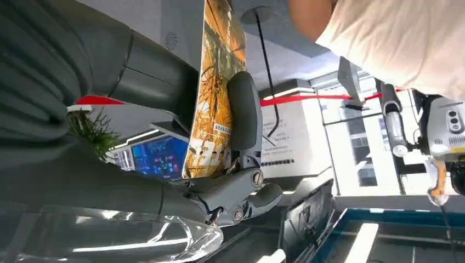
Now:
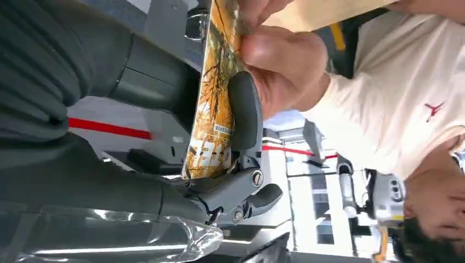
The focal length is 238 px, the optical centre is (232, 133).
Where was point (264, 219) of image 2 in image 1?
[304, 170]
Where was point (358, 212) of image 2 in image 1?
[410, 150]
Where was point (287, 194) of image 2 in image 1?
[325, 142]
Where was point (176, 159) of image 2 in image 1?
hidden
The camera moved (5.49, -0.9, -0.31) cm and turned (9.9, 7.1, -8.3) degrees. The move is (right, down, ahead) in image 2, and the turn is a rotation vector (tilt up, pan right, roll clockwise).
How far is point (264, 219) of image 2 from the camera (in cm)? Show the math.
Same point in image 1: (304, 170)
Lens distortion: small
With the camera's turn undone = (304, 170) rotated by (-9.9, -7.1, 8.3) degrees = (266, 220)
Shift in x = 266 − 264 = 2 px, too small to triangulate
Estimated depth ≈ 553.0 cm
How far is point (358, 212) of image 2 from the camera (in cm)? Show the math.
Same point in image 1: (410, 150)
Lens distortion: small
With the camera's turn undone = (410, 150) rotated by (-9.9, -7.1, 8.3) degrees = (366, 212)
Shift in x = 366 − 358 = 8 px, too small to triangulate
Estimated depth ≈ 164.3 cm
